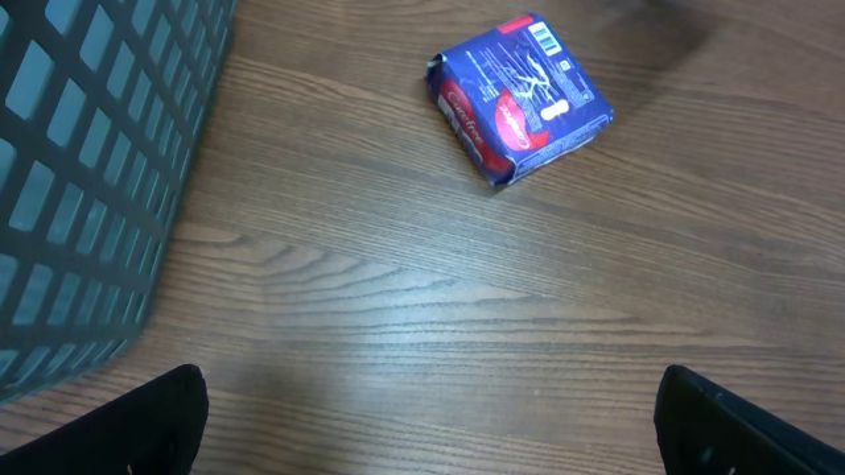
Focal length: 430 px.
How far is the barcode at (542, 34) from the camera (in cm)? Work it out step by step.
Real size ≈ 3.3 cm
Opposite edges: (535, 24), (555, 53)
Apparent size = √((555 − 535)² + (53 − 24)²) = 35 px
Depth = focal length × real size / apparent size = 430 × 3.3 / 35 = 40.5 cm
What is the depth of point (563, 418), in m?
0.36
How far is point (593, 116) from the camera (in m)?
0.38
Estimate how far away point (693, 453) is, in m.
0.08
